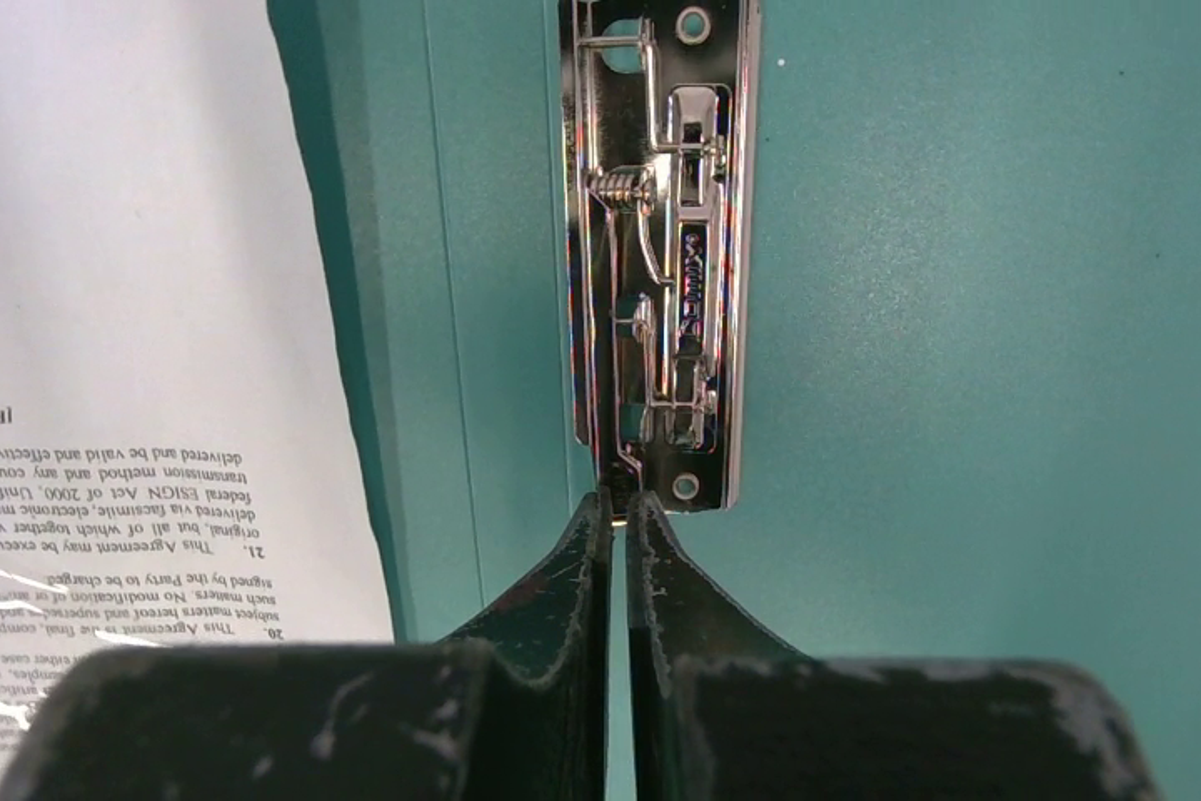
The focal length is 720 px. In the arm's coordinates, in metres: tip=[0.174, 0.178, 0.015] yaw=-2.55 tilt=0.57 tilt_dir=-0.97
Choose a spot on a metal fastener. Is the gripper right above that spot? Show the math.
Metal fastener: pixel (668, 251)
Going straight down, the gripper lands at: (622, 494)
Gap right in the image ≈ 0.009 m
Gap up in the image ≈ 0.052 m
Image right, in the arm's axes = (cos(yaw), sin(yaw)) = (cos(-2.55), sin(-2.55)) = (-0.830, -0.558)
Image up, in the arm's axes = (-sin(yaw), cos(yaw)) = (0.558, -0.830)
Move = gap right · image right + gap up · image up = 0.009 · (-0.830, -0.558) + 0.052 · (0.558, -0.830) = (0.022, -0.048) m
Target = tip + move = (0.174, 0.178) + (0.022, -0.048) = (0.196, 0.130) m
Distance to move = √(0.022² + (-0.048)²) = 0.053 m
Lined up (within 0.02 m)? 0.053 ≥ 0.02, so no
